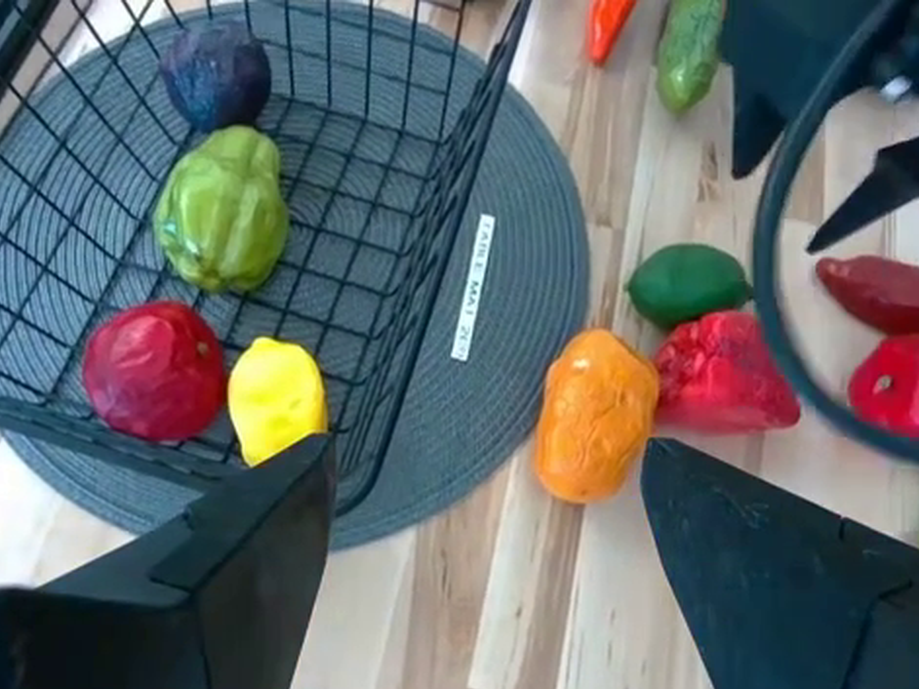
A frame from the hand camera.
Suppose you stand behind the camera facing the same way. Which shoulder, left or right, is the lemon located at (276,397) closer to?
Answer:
left
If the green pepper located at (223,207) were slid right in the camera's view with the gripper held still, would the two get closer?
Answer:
yes
